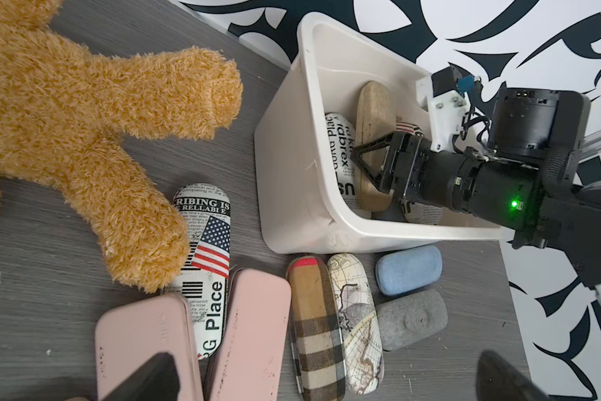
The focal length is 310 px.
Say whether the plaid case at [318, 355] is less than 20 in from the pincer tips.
Yes
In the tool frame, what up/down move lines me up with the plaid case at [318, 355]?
Down 8.4 in
